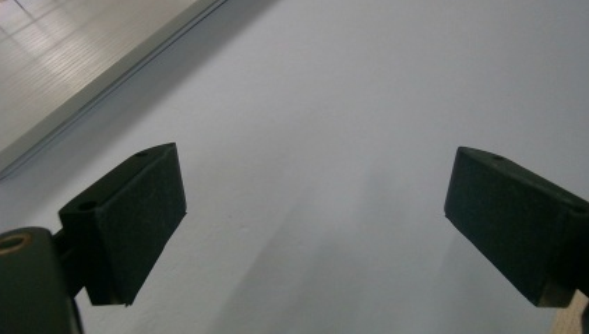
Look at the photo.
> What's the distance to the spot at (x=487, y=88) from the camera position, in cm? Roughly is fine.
That's 17 centimeters.
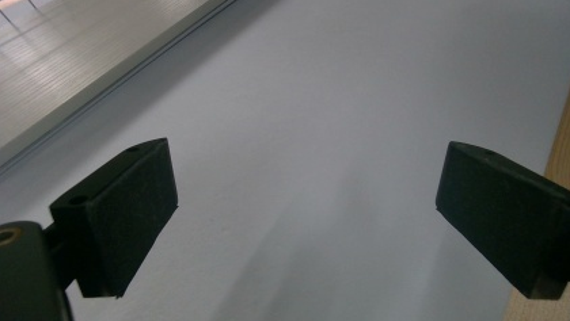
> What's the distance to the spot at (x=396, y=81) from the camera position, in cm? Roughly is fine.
That's 20 centimeters.
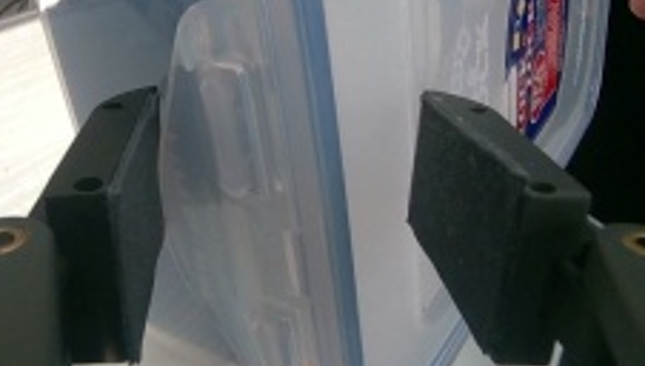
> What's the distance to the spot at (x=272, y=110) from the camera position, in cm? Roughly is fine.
That's 10 centimeters.
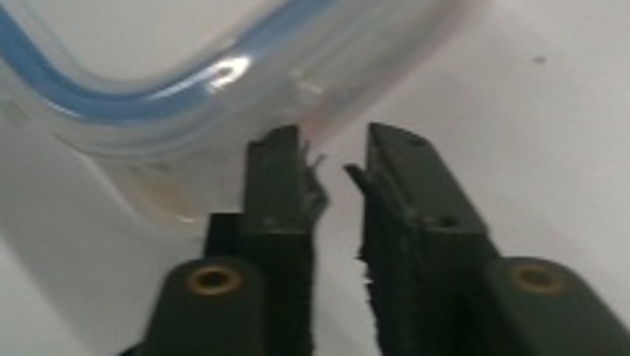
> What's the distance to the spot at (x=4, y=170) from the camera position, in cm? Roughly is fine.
That's 15 centimeters.
